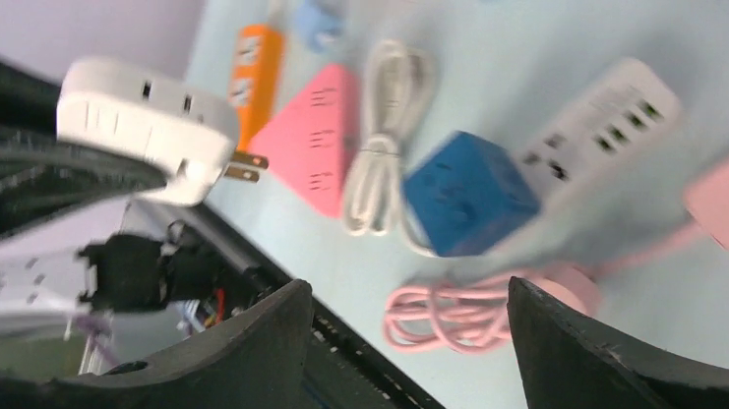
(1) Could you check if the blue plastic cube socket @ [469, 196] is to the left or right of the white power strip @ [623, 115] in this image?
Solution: Left.
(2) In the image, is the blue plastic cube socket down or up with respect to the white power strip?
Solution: Down.
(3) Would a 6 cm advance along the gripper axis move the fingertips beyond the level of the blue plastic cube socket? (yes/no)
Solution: No.
